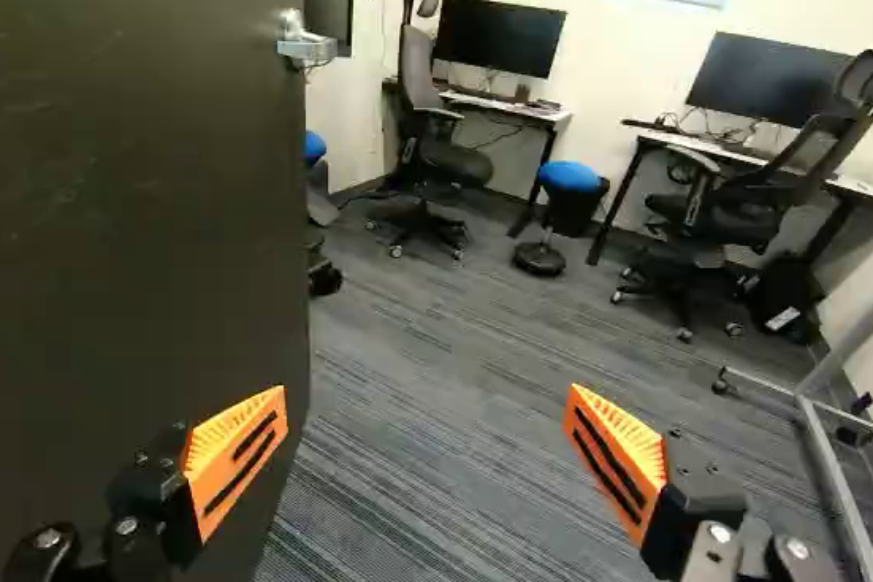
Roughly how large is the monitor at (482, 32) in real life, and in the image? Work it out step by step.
Actual size: about 78.6 cm
Opposite edges: (440, 26), (557, 45)
Size in the image = sqrt((557 - 440)^2 + (45 - 26)^2) = 119 px
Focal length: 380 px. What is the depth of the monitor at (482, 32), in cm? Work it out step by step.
Distance from the camera = focal length * actual size / size in the image = 380 * 78.6 / 119 = 251.0 cm
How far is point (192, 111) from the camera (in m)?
0.41
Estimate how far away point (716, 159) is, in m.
1.96
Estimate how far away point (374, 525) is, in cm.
97.7
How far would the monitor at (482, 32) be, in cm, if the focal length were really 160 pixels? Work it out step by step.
Distance from the camera = focal length * actual size / size in the image = 160 * 78.6 / 119 = 105.7 cm
